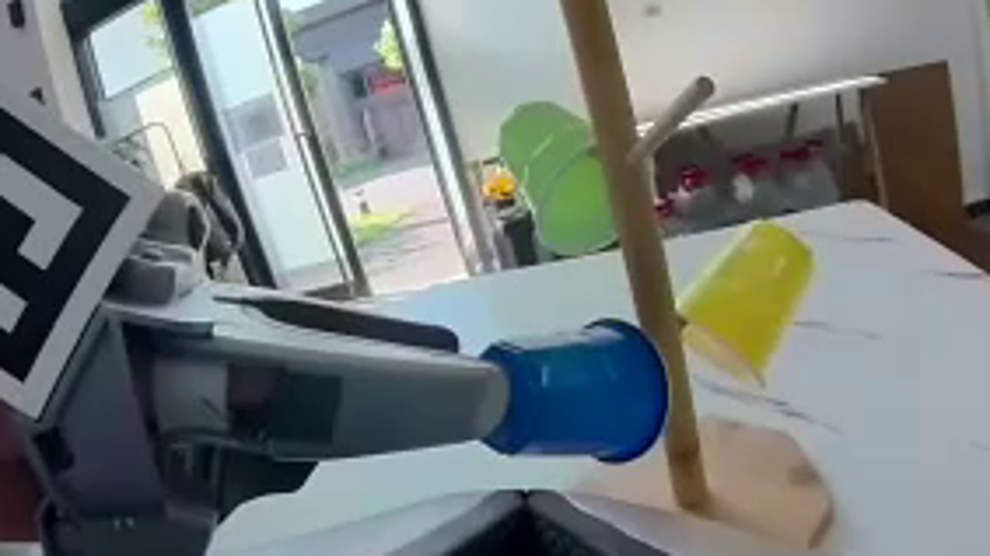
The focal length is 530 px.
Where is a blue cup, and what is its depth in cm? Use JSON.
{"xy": [585, 396], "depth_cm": 19.2}
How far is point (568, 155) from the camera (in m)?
0.265
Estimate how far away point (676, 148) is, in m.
2.484
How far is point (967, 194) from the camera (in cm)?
279.4
